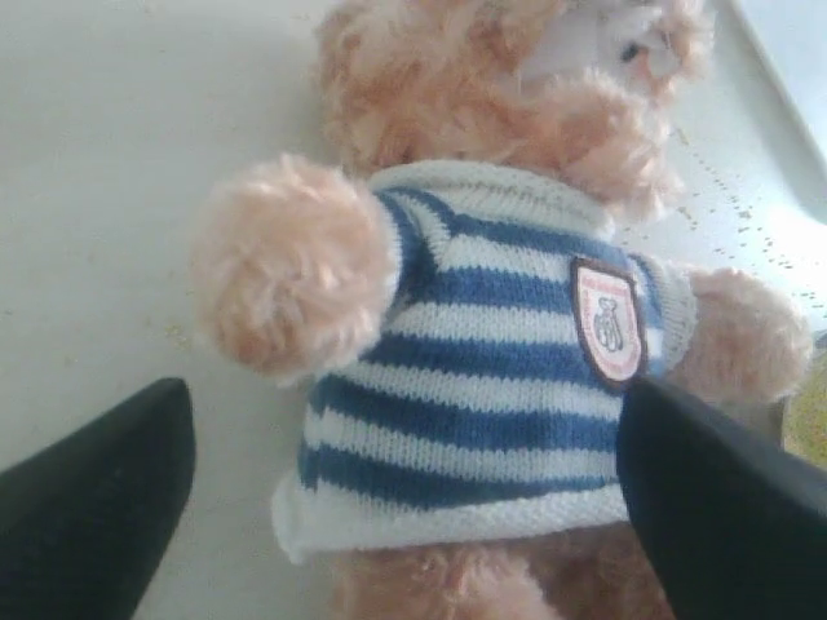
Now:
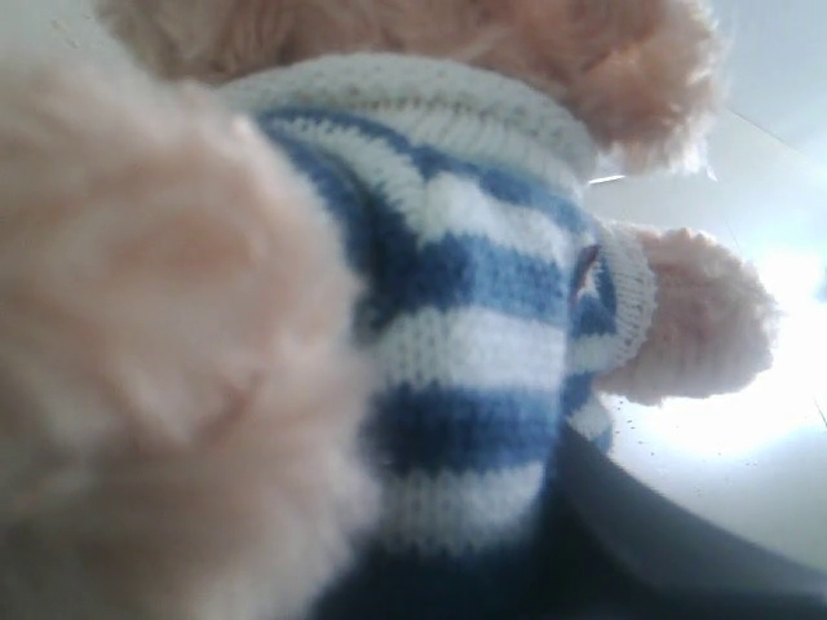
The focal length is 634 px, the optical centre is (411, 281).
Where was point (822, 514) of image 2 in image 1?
out of view
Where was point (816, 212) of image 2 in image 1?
out of view
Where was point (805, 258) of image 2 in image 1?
out of view
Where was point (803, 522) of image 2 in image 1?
out of view
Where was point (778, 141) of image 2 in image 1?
out of view
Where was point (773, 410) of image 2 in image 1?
out of view
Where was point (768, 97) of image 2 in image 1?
out of view
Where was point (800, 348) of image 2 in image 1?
out of view
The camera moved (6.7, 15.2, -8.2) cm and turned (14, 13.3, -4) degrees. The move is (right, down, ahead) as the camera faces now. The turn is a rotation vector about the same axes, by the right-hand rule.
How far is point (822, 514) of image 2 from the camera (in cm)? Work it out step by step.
Match in image 1: out of view, so can't triangulate
Depth by eye ≈ 67.0 cm
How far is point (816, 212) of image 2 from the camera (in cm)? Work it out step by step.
Match in image 1: out of view, so can't triangulate
Depth by eye ≈ 129.8 cm
